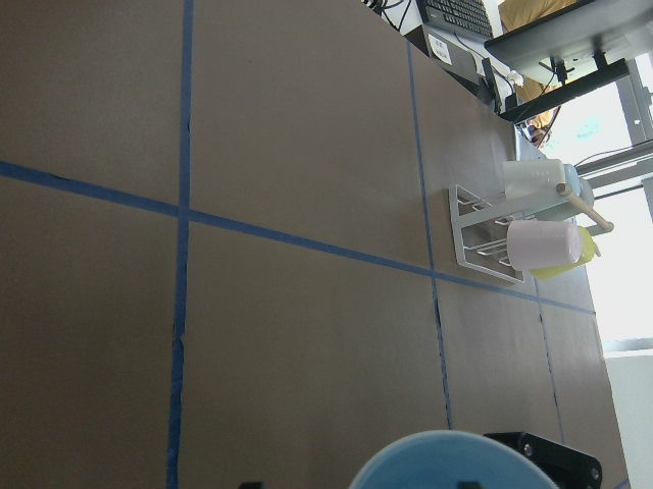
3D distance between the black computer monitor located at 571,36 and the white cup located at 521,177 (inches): 18.9
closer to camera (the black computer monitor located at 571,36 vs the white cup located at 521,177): white cup
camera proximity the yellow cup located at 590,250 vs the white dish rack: yellow cup
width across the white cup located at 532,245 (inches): 2.5
